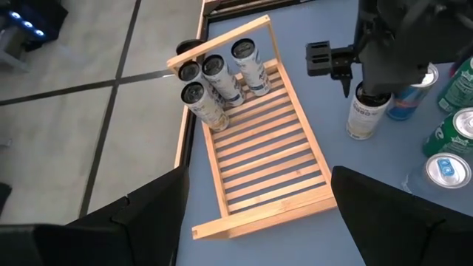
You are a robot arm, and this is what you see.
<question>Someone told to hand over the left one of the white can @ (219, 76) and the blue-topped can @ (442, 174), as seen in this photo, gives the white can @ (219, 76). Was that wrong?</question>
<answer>no</answer>
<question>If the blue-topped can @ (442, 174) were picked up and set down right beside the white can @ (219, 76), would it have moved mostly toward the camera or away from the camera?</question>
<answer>away from the camera</answer>
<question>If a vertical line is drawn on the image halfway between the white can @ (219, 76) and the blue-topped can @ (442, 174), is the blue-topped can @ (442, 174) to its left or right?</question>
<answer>right</answer>
